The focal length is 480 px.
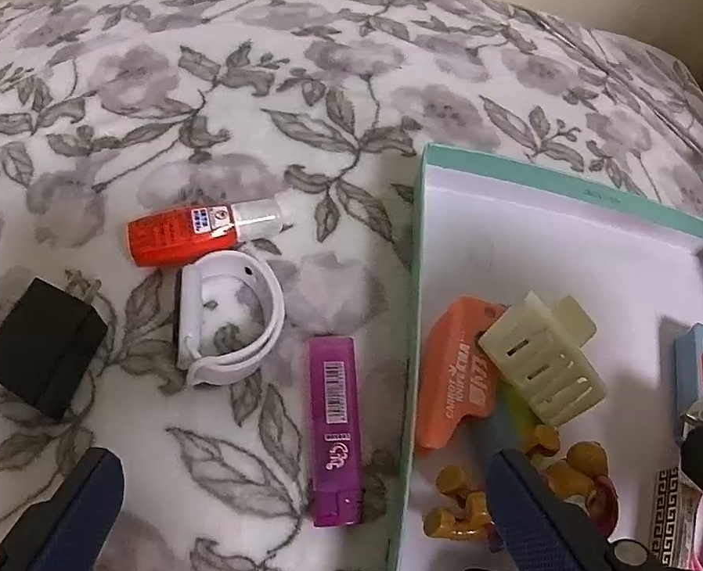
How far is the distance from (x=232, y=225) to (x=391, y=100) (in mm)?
149

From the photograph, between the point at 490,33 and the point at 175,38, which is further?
the point at 490,33

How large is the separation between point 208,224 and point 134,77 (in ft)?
0.531

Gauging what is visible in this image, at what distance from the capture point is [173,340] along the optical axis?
205 millimetres

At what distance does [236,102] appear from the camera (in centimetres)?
28.4

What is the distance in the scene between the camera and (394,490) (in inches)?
7.32

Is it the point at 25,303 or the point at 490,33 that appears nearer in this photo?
the point at 25,303

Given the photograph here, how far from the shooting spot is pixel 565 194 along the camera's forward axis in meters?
0.257

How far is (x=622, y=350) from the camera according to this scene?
22.9 centimetres

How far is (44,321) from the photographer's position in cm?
17.4

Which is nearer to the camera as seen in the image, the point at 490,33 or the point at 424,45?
the point at 424,45

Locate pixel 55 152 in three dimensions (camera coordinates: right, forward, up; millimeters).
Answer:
(-181, 251, 87)

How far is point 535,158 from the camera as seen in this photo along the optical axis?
294mm

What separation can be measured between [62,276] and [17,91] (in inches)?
7.41

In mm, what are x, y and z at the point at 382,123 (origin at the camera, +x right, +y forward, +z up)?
(20, 284, 99)

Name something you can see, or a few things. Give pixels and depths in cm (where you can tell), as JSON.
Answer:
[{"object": "white watch band", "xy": [228, 323]}, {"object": "tray", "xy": [577, 183], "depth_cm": 25.0}, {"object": "black charger", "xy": [40, 348], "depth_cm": 16.8}, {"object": "purple lighter", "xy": [335, 426], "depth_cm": 18.5}, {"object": "red glue bottle", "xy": [185, 238], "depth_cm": 21.2}]

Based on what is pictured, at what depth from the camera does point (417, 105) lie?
0.301 m

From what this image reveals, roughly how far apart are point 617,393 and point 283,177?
0.211 meters
